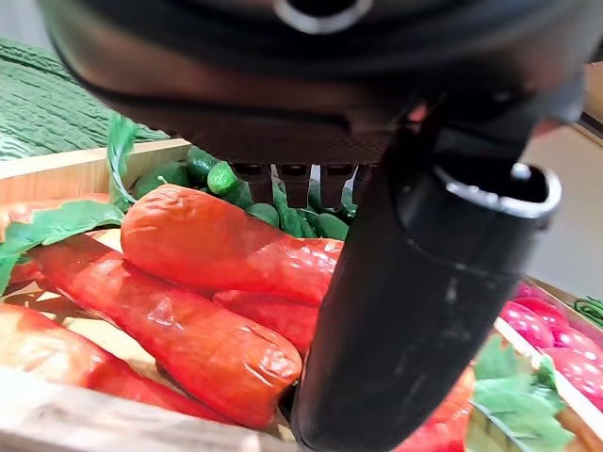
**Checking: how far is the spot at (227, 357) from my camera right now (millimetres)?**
approximately 108 millimetres

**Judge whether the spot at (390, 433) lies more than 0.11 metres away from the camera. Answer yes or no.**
no

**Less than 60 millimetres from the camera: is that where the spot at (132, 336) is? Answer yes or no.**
no

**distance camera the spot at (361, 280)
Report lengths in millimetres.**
approximately 61 millimetres

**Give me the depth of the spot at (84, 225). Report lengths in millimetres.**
approximately 147 millimetres

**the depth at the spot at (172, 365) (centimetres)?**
approximately 11.1 centimetres

